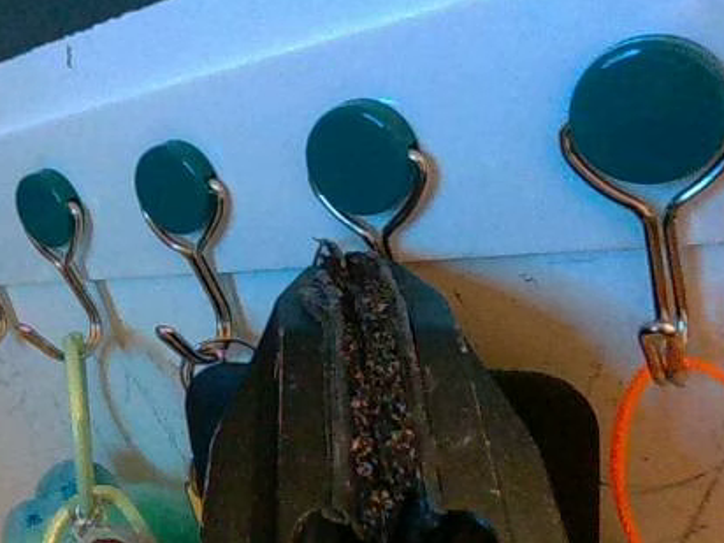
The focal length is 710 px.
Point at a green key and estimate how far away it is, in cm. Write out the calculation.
Position in the image: (652, 113)
Opposite edges: (651, 36), (651, 183)
Apparent span = 183 − 36 = 147 px
Real span ≈ 1.7 cm
Distance from the camera = focal length × real span / apparent span = 710 × 1.7 / 147 = 8.2 cm
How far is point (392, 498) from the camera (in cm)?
6.8
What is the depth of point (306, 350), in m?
0.081
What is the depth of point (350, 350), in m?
0.081
